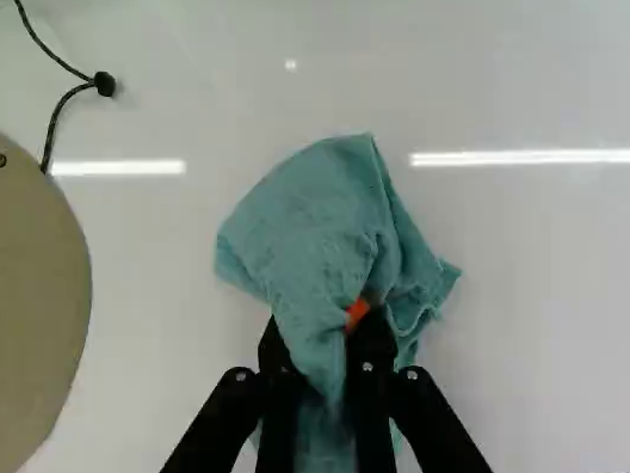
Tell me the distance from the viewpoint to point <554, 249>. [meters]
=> 0.209 m
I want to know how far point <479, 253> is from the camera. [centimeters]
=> 21.0 cm
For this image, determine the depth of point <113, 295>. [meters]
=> 0.216 m
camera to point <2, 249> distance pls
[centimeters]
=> 21.8 cm
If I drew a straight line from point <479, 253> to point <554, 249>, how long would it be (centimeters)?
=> 5.8 cm
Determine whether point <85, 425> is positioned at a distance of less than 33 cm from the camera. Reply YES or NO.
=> YES
